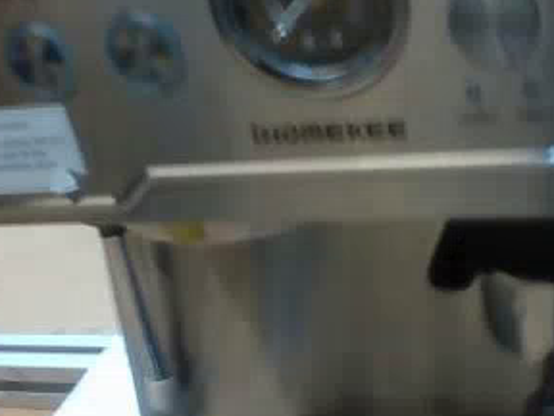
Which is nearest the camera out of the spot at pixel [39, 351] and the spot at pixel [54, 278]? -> spot at pixel [39, 351]
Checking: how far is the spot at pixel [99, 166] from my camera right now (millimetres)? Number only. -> 305
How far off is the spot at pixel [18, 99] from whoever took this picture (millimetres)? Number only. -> 302
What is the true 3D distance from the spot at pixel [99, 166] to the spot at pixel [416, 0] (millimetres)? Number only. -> 97
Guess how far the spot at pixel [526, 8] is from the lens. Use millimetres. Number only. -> 251
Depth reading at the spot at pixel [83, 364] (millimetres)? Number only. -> 629
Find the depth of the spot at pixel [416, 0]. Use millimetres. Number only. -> 257
